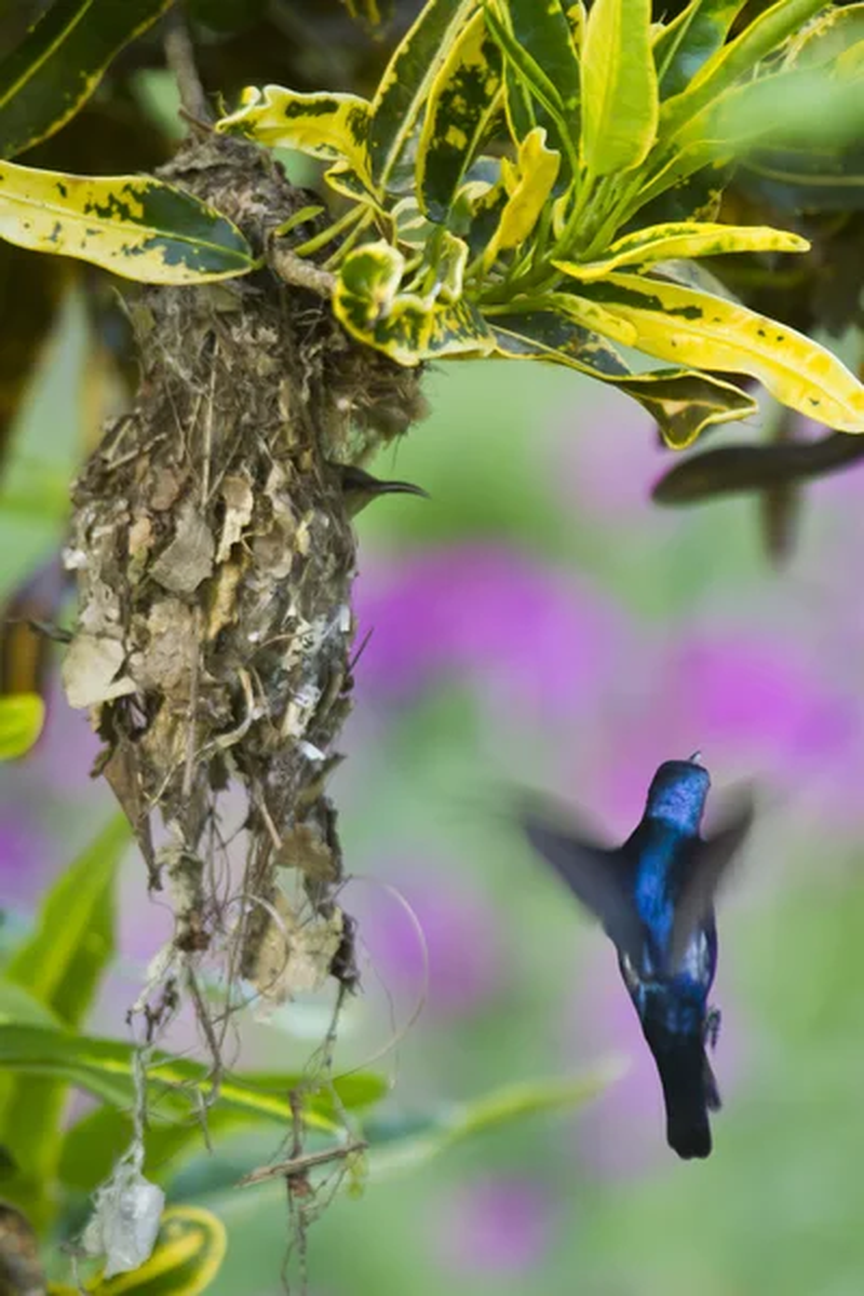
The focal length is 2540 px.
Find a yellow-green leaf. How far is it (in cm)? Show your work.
Position in the image: (608, 366)
Endpoints: (491, 320), (746, 417)
Size in the image = √((746 - 491)² + (417 - 320)²) = 273 px
Real size ≈ 6.1 cm
Depth = focal length × real size / size in the image = 2540 × 6.1 / 273 = 56.8 cm
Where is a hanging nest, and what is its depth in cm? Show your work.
Position in the image: (234, 590)
Endpoints: (234, 143), (234, 979)
Size in the image = 979 - 143 = 836 px
Real size ≈ 19.3 cm
Depth = focal length × real size / size in the image = 2540 × 19.3 / 836 = 58.6 cm
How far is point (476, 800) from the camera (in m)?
0.50
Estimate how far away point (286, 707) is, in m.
0.58
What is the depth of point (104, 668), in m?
0.58
